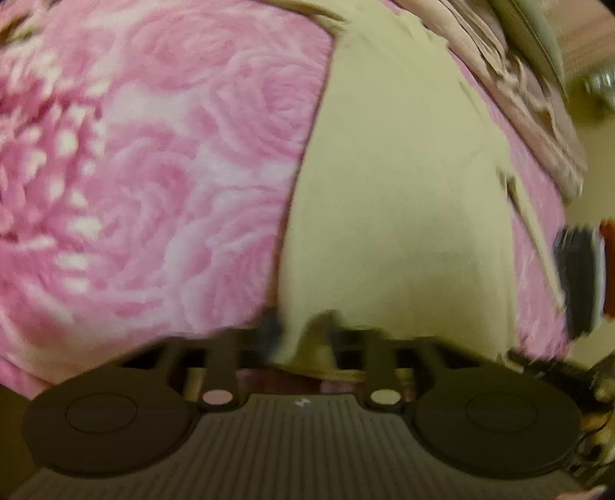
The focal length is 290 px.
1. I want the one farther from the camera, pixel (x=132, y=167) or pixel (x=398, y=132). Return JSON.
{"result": "pixel (x=398, y=132)"}
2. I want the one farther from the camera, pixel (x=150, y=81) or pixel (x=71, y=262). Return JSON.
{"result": "pixel (x=150, y=81)"}
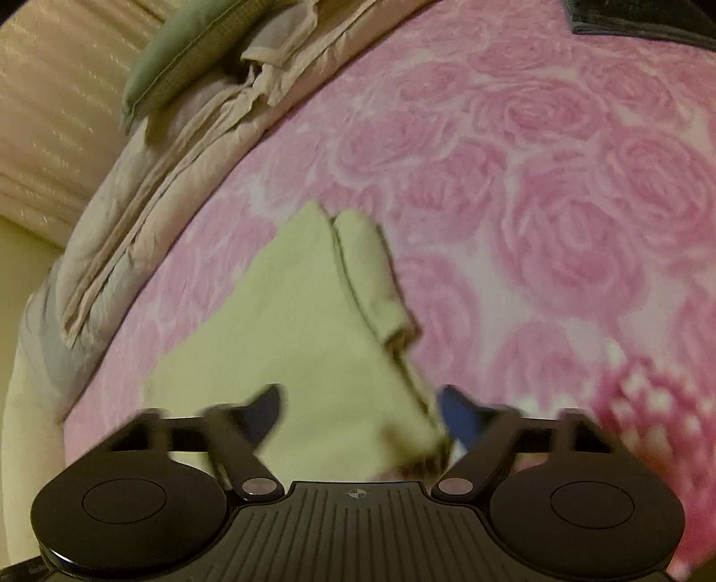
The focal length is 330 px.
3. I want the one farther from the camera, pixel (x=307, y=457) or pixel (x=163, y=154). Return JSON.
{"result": "pixel (x=163, y=154)"}
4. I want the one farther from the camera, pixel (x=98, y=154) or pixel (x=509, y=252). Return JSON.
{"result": "pixel (x=98, y=154)"}
